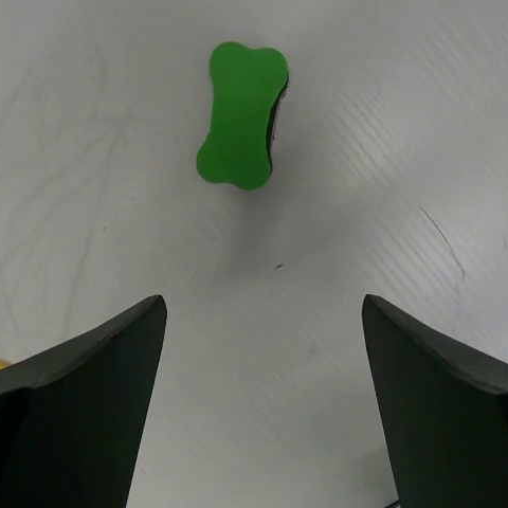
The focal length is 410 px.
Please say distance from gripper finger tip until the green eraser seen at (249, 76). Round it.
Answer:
13 centimeters
